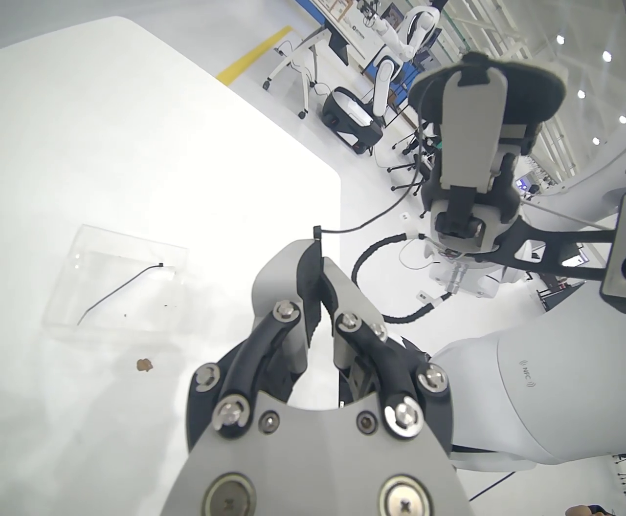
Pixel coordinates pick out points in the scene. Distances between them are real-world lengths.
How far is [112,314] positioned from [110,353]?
36 millimetres

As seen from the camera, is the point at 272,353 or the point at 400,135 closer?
the point at 272,353

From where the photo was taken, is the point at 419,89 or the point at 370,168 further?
the point at 370,168

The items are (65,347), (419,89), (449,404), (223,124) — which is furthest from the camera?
(223,124)

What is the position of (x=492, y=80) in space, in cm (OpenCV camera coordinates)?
(5.8, -6.0, 7.3)

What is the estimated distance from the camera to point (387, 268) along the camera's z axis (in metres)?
2.168

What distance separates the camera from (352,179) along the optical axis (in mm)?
2459

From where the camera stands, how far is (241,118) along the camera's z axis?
1.657ft

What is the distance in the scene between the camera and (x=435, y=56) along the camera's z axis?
4.564 meters

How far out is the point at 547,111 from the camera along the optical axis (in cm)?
7.9

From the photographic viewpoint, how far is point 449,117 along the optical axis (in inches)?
3.56

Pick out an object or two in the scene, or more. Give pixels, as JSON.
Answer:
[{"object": "clear shallow tray", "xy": [64, 274]}, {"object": "black zip tie", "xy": [318, 231]}]

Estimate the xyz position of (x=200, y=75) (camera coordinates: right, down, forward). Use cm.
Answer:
(-25.7, -39.6, 48.2)

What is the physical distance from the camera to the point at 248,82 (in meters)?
2.051

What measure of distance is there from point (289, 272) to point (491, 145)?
3.70 inches

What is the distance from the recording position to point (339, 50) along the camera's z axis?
1959mm

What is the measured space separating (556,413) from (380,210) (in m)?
2.413

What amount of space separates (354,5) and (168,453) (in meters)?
2.715
